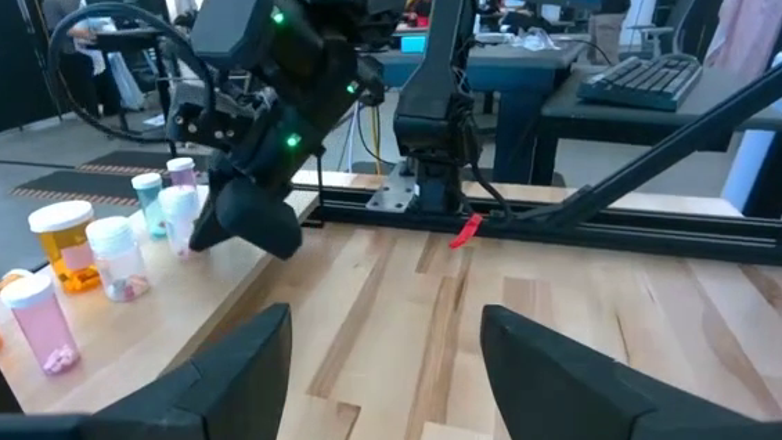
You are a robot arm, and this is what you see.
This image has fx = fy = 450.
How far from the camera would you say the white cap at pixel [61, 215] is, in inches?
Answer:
13.9 in
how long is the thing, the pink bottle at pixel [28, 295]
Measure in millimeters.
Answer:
64 mm
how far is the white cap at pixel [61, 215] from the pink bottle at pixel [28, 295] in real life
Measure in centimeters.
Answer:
11.1 cm
